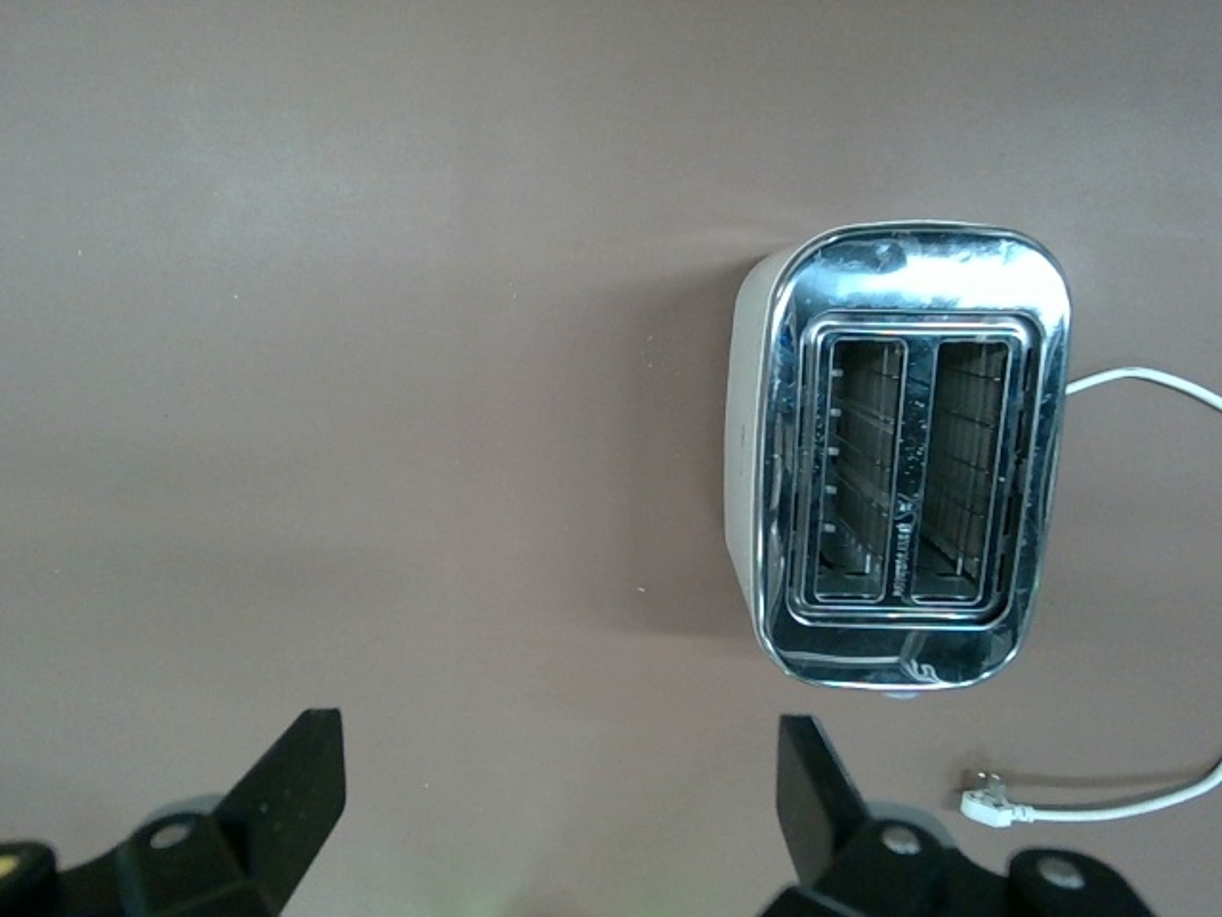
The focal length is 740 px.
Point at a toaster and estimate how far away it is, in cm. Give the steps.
Position in the image: (902, 348)
Endpoints: (877, 688), (906, 222)
Apparent span = √((906 - 877)² + (688 - 222)²) = 467 px
Physical span ≈ 24.5 cm
Distance from the camera = focal length × physical span / apparent span = 740 × 24.5 / 467 = 38.8 cm
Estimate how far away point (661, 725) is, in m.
0.611
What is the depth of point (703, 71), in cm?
51.5
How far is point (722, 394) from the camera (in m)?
0.557
